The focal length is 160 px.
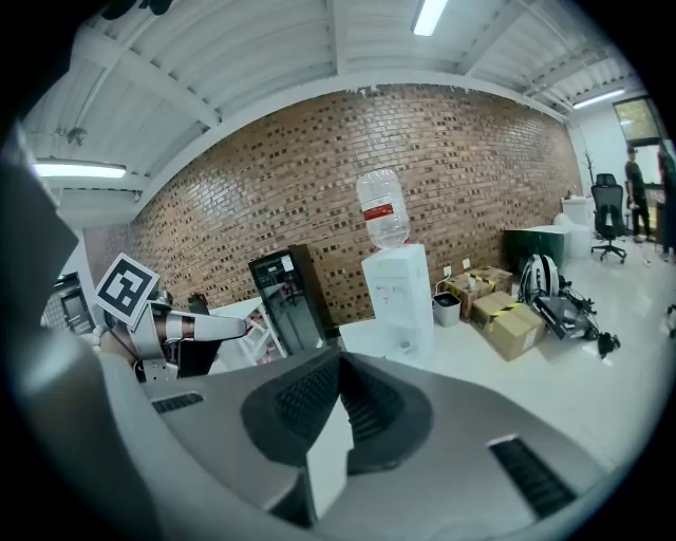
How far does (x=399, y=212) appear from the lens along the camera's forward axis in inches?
30.23

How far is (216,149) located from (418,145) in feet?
6.611

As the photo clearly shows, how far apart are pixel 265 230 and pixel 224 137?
1.142 m

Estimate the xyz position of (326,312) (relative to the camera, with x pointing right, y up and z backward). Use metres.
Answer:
(-0.117, -0.405, -1.447)

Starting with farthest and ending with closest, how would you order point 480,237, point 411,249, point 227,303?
1. point 227,303
2. point 480,237
3. point 411,249

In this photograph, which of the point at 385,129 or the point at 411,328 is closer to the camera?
the point at 411,328

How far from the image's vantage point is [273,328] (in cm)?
115.7

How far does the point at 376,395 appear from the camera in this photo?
0.071 m

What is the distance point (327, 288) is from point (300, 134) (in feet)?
4.785

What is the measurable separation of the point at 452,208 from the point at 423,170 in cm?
45.6

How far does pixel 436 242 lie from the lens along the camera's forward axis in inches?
53.47

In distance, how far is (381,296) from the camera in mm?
939

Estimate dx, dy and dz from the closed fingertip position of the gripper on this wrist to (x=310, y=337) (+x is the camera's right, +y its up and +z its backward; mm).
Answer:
(-222, -483, -1064)

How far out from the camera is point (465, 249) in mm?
1358

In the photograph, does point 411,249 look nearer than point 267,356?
Yes

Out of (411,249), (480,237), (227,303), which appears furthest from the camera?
(227,303)

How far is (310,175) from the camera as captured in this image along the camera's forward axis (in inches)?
49.29

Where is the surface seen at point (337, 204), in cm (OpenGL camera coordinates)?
(-1.7, 55.7, -131.2)

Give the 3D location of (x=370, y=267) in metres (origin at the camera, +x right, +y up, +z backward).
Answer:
(0.175, 0.006, -0.889)

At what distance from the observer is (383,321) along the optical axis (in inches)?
37.99

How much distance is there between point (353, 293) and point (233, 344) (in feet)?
3.872

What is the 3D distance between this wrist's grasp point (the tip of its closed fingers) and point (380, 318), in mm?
958

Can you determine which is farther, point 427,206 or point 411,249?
point 427,206

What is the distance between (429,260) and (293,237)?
129.7cm

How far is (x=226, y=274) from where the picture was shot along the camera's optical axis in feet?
4.910

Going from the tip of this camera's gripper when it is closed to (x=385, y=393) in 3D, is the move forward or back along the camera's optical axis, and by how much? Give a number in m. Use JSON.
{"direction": "back", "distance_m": 0.041}

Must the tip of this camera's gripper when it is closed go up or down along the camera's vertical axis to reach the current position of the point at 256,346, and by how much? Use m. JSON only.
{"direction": "down", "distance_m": 0.448}
